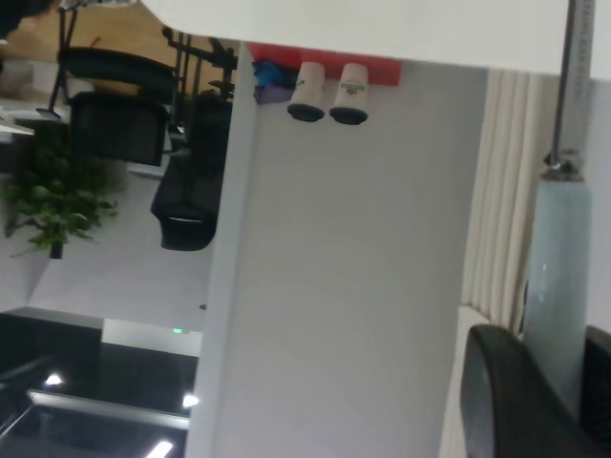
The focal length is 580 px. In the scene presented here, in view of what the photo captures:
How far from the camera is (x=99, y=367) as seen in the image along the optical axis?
529.1 cm

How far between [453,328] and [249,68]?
87.6cm

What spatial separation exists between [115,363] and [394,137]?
4428 millimetres

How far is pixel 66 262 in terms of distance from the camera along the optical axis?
5.550 meters

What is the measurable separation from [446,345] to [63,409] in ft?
15.022

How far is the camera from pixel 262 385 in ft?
5.242

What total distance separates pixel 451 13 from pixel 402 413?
1.216 meters

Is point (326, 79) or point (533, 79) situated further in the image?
point (326, 79)

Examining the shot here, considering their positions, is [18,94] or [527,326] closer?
[527,326]

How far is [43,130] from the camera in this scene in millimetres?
5512

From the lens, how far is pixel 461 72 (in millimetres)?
1468

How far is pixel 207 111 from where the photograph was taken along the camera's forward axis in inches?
125.50

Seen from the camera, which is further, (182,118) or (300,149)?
(182,118)

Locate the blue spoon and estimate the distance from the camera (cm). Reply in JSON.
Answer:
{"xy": [558, 277], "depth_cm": 11.0}

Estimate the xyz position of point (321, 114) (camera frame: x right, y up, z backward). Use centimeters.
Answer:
(2.4, 31.1, -149.7)

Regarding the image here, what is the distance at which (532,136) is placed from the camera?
100.8cm

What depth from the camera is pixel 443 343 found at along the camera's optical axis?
1479 mm

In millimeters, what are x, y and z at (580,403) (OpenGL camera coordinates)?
(48, -30, -106)
